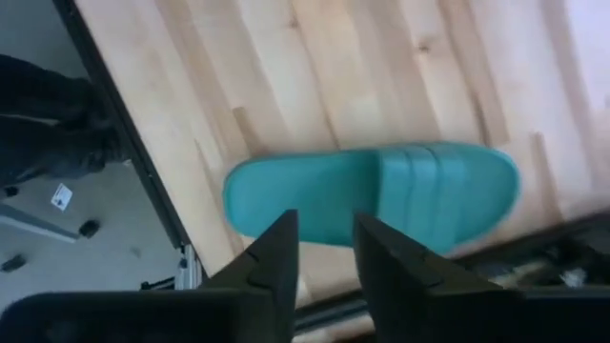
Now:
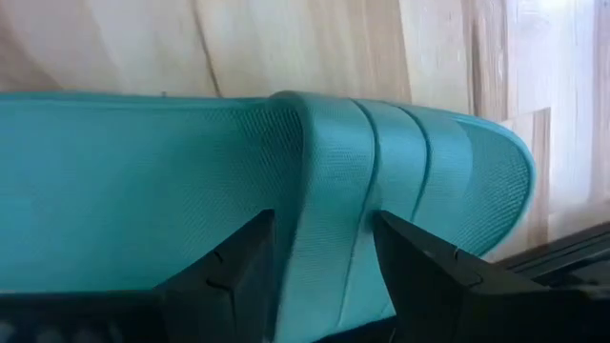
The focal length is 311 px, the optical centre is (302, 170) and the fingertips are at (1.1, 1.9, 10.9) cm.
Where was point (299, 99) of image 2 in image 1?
[376, 151]
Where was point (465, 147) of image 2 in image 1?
[461, 166]
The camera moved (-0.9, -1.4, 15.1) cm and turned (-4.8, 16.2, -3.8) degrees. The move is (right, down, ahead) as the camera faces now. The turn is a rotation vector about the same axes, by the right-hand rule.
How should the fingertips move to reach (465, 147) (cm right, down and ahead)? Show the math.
Same point in image 1: (461, 166)
Lens distortion: small
With the camera's turn undone = (461, 166) rotated by (4.8, -16.2, 3.8) degrees = (363, 148)
Disparity in x = 363 - 465 = -102 px
Pixels from centre = 363 - 302 = 61 px
Depth = (focal length × move right - pixels from centre × move ahead) / disparity = (311 × (-0.9) - 61 × 15.1) / (-102) = (-279.9 - 921.1) / (-102) = -1201 / (-102) = 11.8 cm
Right of the camera = (x - centre x) × depth / focal length = (465 - 302) × 11.8 / 311 = 6.2 cm
Down from the camera = (y - centre y) × depth / focal length = (147 - 170) × 11.8 / 311 = -0.9 cm
Offset = (right, down, depth) - fingertips = (6.2, -0.9, 11.8) - (1.1, 1.9, 10.9) = (5.1, -2.8, 0.9) cm
Between the fingers? no
